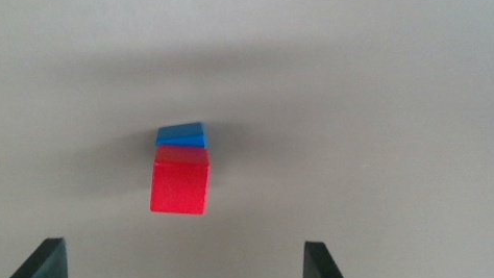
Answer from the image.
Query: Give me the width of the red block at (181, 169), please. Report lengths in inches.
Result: 1.9 inches
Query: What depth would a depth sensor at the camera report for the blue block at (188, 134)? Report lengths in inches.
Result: 16.1 inches
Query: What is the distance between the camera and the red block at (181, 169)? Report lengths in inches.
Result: 13.9 inches
